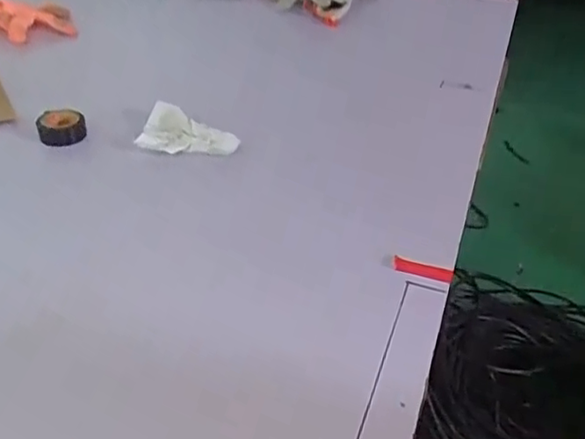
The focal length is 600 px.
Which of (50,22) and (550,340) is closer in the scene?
(50,22)

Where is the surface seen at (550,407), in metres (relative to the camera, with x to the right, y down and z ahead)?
(0.496, 0.362, 1.148)

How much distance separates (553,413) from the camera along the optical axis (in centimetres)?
114.5

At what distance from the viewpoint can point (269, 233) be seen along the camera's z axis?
23.42 inches

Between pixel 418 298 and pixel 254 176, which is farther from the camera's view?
pixel 254 176

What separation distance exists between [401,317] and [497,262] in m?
1.47

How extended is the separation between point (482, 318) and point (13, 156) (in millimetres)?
986

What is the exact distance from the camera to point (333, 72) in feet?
3.79

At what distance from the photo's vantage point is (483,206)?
172.4cm

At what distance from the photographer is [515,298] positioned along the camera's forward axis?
1.35 metres

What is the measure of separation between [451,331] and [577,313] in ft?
1.07

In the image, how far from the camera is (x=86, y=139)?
604 mm

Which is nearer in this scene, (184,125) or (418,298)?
(418,298)

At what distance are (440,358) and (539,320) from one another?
260 mm

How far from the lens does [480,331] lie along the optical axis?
1.23m

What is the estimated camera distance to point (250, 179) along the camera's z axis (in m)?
0.59

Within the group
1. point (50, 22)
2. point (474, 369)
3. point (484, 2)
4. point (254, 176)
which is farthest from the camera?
point (474, 369)

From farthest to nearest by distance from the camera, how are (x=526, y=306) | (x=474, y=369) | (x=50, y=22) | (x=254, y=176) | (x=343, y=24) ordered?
(x=526, y=306)
(x=474, y=369)
(x=343, y=24)
(x=50, y=22)
(x=254, y=176)

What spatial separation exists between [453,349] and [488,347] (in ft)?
0.24

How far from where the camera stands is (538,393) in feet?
3.77

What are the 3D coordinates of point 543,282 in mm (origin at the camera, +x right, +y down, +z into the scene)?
(753, 189, 1791)

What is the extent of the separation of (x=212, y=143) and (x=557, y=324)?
0.98 m

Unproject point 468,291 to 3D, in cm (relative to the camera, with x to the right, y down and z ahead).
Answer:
(38.9, 15.8, 131.7)
